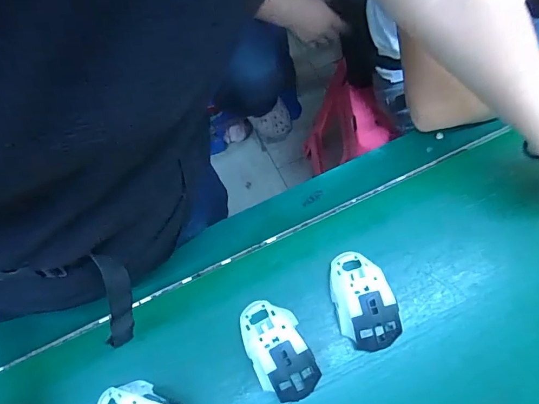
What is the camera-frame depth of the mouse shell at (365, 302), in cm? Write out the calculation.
Opposite edges: (350, 251), (377, 351)
Physical span parallel to the image plane ~ 12.0 cm
Span in the image = sqrt((377 - 350)**2 + (351 - 251)**2) = 104 px
Focal length ~ 410 px
Distance = focal length * physical span / span in the image = 410 * 12.0 / 104 = 47.3 cm
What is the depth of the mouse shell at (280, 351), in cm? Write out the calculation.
Opposite edges: (254, 301), (300, 400)
Physical span parallel to the image plane ~ 12.3 cm
Span in the image = sqrt((300 - 254)**2 + (400 - 301)**2) = 109 px
Distance = focal length * physical span / span in the image = 410 * 12.3 / 109 = 46.3 cm
